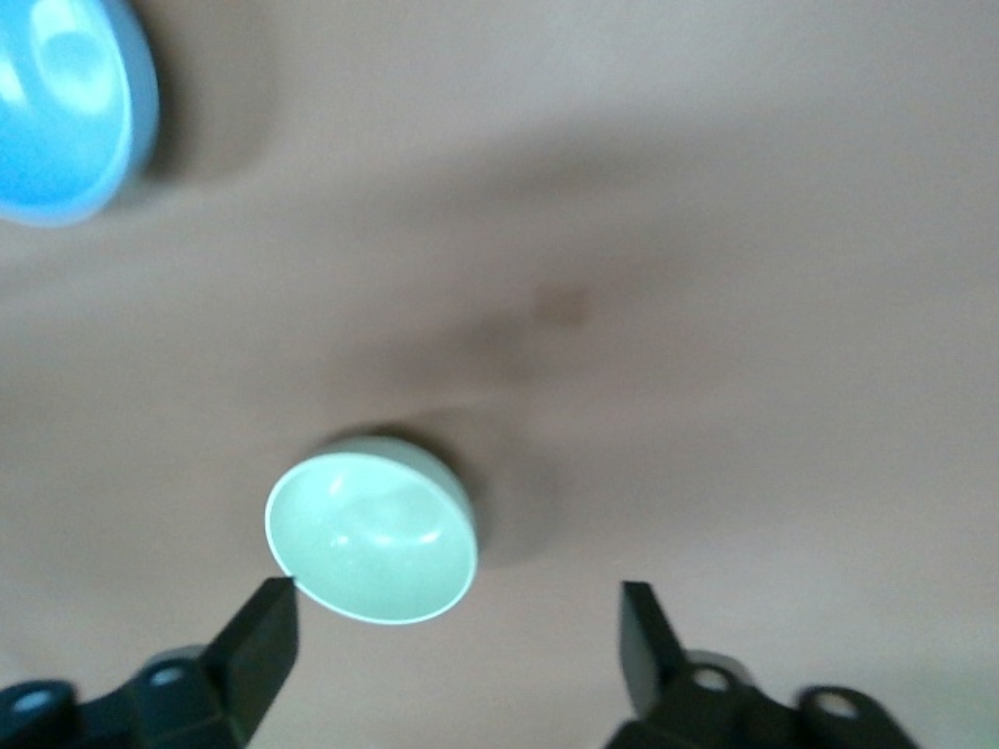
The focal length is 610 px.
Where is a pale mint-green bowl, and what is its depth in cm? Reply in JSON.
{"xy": [369, 523], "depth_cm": 40.4}
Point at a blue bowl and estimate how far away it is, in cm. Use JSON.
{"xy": [78, 74], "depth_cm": 30.5}
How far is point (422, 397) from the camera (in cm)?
38.1
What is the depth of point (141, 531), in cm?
46.2
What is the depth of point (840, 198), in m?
0.300
